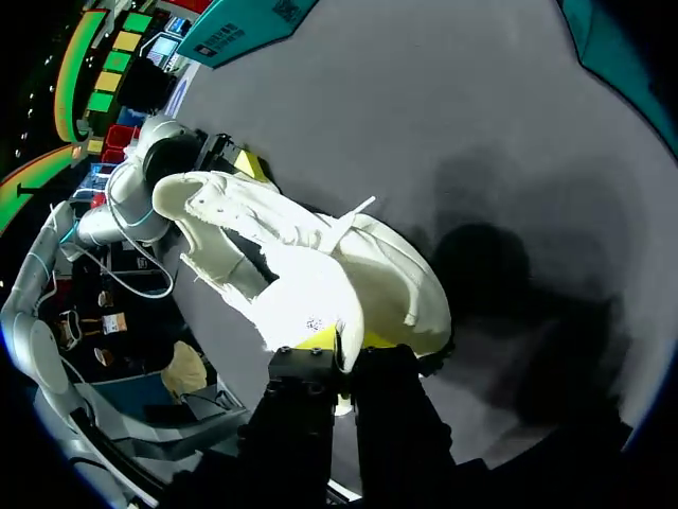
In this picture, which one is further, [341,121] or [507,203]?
[341,121]

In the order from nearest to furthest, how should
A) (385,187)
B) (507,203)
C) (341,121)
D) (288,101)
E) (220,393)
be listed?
(507,203) → (385,187) → (341,121) → (288,101) → (220,393)

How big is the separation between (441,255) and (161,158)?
1.035 ft

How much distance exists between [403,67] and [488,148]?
114mm

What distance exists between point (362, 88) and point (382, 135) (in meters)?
0.062

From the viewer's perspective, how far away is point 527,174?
11.5 centimetres

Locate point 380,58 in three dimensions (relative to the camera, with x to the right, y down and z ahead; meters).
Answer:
(0.038, -0.189, 0.169)

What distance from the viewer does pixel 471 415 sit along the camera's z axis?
12.7cm

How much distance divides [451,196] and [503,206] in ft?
0.131

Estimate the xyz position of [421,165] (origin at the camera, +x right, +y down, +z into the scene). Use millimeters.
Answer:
(59, -59, 157)

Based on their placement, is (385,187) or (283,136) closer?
(385,187)

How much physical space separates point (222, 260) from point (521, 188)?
0.898 ft

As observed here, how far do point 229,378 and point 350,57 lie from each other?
0.514 m

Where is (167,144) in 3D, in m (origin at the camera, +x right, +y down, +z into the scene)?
(-0.224, -0.126, 0.200)

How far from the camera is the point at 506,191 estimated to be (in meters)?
0.124

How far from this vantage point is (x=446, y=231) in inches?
5.87

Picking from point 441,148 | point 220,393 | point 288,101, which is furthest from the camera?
point 220,393

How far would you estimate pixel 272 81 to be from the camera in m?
0.253

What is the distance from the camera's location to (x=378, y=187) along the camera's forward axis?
0.577 ft

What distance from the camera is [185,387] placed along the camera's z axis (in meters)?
1.355

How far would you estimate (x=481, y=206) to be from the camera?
0.443 feet

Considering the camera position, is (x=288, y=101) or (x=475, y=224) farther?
(x=288, y=101)

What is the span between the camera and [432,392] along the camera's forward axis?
0.485ft
